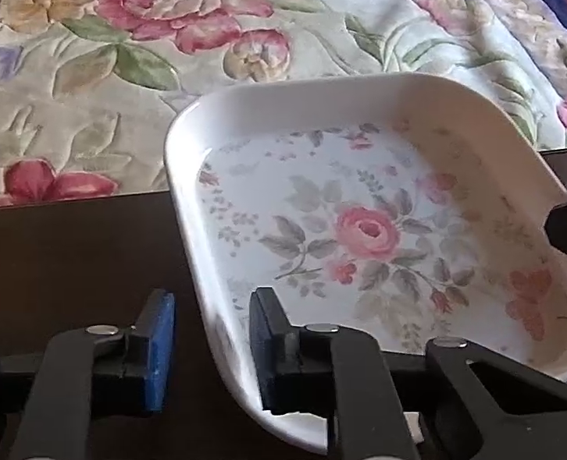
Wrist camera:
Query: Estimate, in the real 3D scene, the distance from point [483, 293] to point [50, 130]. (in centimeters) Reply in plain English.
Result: distance from point [483, 293] to point [50, 130] is roughly 54.5 cm
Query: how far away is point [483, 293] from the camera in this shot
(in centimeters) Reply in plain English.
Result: Looking through the camera, point [483, 293] is about 19.6 cm away.
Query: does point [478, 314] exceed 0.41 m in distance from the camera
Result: no
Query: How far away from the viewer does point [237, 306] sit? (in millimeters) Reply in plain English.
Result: Seen from the camera, point [237, 306] lies at a depth of 180 mm.
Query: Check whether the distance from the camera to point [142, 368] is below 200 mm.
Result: yes
